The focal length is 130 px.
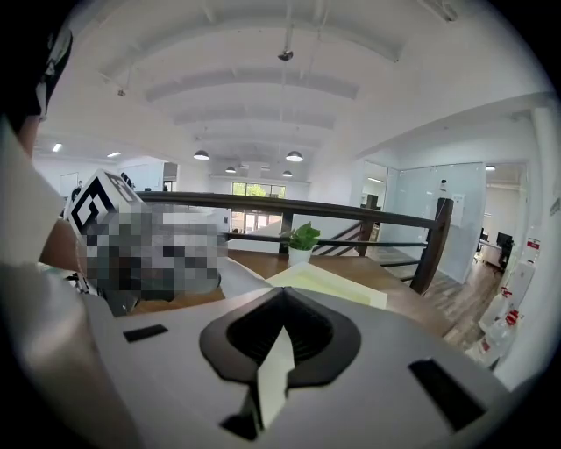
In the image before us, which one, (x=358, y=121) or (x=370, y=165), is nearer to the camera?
(x=358, y=121)

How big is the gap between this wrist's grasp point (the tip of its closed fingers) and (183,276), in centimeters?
10.3

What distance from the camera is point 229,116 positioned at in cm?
331.9

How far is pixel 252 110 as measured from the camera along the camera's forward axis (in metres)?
3.152

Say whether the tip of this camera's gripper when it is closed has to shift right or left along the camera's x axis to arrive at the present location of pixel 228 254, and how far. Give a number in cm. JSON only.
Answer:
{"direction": "left", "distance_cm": 27.0}

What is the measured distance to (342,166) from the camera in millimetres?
3311

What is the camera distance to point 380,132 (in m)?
1.687

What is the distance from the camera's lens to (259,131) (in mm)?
4058

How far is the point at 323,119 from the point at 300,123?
71.6 centimetres

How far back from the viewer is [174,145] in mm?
3937

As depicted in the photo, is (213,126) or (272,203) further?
(213,126)

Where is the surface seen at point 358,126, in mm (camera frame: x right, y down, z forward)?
(1666, -2146, 2304)

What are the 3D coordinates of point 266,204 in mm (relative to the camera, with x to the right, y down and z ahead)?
(-87, -102, 696)

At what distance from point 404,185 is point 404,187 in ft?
0.168

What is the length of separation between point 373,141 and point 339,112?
1.871 metres

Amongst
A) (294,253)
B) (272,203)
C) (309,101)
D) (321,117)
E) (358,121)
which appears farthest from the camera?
(321,117)

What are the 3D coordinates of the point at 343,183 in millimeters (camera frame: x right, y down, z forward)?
(1607, -1082, 3312)

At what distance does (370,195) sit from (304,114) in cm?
302.1

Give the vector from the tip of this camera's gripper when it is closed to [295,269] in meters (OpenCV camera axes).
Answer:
(0.051, 0.107, 0.342)

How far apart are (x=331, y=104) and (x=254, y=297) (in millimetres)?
4293

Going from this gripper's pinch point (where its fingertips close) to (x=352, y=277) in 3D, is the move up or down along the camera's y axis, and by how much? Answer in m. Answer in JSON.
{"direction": "down", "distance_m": 0.177}

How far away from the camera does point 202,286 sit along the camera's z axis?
0.137 meters

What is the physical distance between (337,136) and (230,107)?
10.635 ft

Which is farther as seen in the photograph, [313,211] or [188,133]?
[188,133]

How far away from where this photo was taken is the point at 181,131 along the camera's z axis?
12.511 feet

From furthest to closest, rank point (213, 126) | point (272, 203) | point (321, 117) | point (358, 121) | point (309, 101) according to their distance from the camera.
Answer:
1. point (213, 126)
2. point (321, 117)
3. point (309, 101)
4. point (358, 121)
5. point (272, 203)

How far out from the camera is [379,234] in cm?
358.7
